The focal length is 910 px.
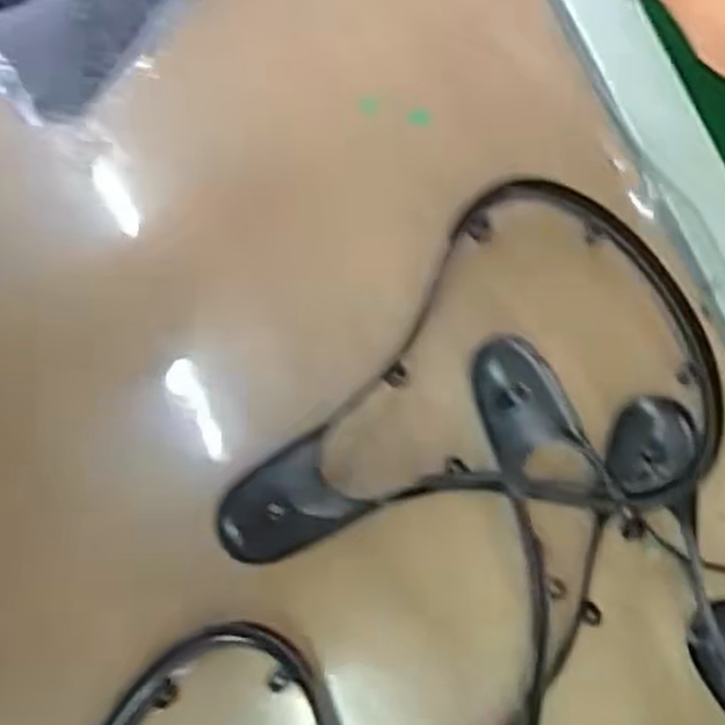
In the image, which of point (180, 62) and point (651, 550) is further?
point (180, 62)

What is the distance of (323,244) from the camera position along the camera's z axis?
0.50 meters

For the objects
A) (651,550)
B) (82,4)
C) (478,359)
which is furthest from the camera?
(82,4)

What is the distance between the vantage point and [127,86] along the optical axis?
1.637ft

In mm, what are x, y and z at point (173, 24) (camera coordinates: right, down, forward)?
(-102, -182, 506)

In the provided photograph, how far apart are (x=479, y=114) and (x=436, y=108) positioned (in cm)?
2.3

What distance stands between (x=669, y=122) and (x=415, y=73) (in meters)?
0.14

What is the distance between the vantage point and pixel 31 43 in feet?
1.62

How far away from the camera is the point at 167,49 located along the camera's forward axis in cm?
50.6

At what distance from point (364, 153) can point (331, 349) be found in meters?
0.11

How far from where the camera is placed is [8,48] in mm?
495

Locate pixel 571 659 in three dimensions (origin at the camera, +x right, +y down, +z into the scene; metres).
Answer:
(0.101, 0.144, 0.434)

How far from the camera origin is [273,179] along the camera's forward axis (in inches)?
19.83

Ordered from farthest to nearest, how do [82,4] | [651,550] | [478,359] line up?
[82,4] > [651,550] > [478,359]

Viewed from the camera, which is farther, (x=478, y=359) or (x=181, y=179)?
(x=181, y=179)

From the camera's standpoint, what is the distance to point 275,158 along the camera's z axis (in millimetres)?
504

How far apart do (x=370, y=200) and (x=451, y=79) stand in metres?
0.08

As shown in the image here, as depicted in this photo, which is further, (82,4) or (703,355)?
(82,4)

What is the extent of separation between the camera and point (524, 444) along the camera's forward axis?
0.40 m

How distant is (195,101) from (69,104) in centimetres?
6.5

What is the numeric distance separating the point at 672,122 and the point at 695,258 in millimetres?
77

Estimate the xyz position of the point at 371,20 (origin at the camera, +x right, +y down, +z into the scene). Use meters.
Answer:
(0.006, -0.187, 0.507)

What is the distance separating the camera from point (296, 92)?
19.86 inches
